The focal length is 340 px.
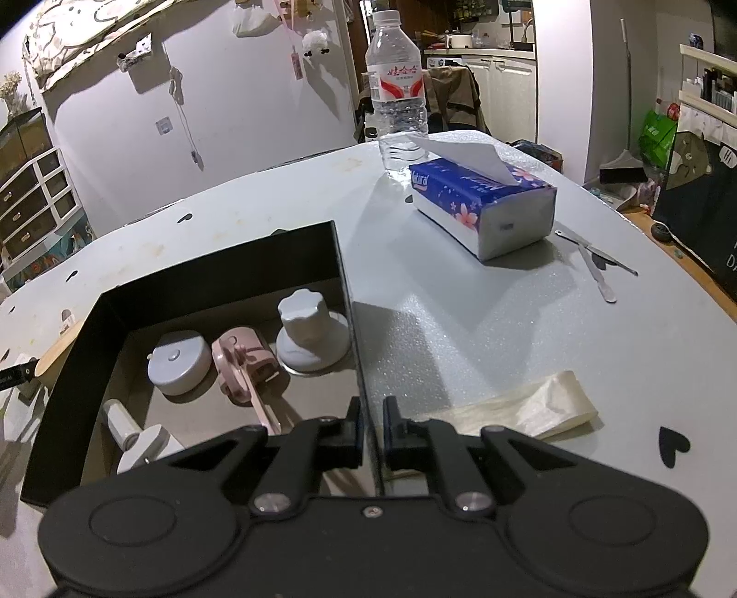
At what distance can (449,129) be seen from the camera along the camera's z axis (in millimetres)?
1041

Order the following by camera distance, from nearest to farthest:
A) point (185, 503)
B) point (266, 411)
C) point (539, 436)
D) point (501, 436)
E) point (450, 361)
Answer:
point (185, 503)
point (501, 436)
point (539, 436)
point (266, 411)
point (450, 361)

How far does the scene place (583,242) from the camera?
0.896 feet

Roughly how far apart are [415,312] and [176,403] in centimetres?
18.2

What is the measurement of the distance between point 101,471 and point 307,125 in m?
1.17

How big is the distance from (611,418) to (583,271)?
0.14 meters

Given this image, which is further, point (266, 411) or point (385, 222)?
point (385, 222)

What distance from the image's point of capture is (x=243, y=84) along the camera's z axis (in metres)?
0.88

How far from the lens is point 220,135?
3.198 ft

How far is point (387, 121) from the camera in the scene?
369 mm

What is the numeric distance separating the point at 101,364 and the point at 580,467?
0.28 m

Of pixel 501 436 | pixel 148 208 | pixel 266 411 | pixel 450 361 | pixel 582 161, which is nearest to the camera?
pixel 501 436

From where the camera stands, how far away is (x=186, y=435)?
187mm

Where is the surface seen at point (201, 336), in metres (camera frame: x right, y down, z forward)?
(-0.135, 0.013, 0.242)

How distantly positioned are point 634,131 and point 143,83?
2.07 meters

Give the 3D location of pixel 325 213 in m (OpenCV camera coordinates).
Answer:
(-0.057, -0.118, 0.371)

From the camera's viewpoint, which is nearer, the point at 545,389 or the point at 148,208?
the point at 545,389

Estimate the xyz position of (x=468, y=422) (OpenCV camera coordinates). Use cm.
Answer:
(4.9, 5.5, 17.2)

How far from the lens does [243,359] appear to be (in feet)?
0.64

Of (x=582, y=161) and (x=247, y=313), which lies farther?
(x=582, y=161)

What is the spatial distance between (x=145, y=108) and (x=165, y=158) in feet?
0.69

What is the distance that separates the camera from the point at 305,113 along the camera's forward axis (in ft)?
3.30

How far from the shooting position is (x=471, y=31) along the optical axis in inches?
85.44
